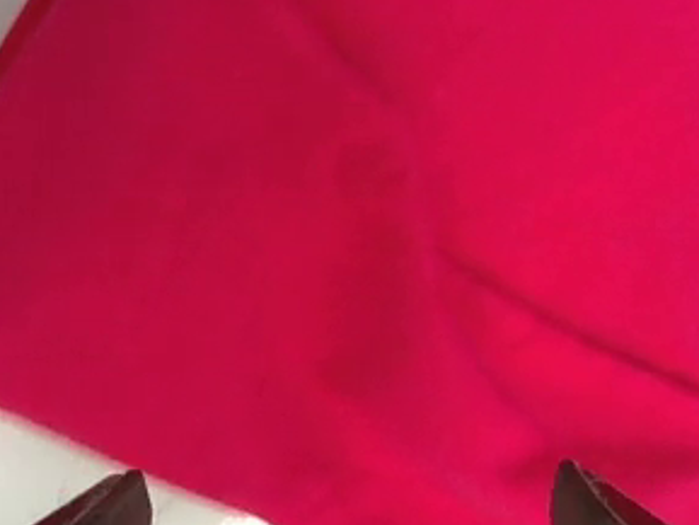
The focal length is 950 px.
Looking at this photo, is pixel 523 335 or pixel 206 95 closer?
pixel 206 95

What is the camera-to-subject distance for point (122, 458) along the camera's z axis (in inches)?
8.37

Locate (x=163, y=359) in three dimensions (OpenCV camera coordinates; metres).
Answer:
(-0.041, 0.022, 0.211)

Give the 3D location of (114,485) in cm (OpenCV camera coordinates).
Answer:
(-3.4, 3.2, 13.5)

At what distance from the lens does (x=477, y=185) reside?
24.0cm

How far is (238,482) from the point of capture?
23.0 cm

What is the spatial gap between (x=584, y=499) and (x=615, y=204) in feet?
0.490

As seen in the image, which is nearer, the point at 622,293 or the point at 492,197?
the point at 492,197

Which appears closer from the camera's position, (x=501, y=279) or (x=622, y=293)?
(x=501, y=279)

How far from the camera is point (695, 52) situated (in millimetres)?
262

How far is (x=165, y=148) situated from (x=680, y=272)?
164 millimetres

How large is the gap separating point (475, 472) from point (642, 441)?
0.065 meters

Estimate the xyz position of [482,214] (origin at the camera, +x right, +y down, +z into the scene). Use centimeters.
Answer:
(3.4, -1.2, 24.3)

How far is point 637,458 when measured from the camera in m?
0.297

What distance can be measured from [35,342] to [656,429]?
19.6 centimetres

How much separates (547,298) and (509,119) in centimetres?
5.3

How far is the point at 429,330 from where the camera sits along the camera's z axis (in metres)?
0.244

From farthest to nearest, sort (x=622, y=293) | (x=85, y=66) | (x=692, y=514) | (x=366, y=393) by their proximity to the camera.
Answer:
(x=692, y=514)
(x=622, y=293)
(x=366, y=393)
(x=85, y=66)

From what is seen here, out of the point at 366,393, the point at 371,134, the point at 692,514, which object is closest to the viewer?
the point at 371,134

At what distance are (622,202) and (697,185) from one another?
0.028 meters

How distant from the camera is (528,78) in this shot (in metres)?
0.238

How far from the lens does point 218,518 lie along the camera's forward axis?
9.22 inches

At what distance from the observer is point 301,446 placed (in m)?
0.236
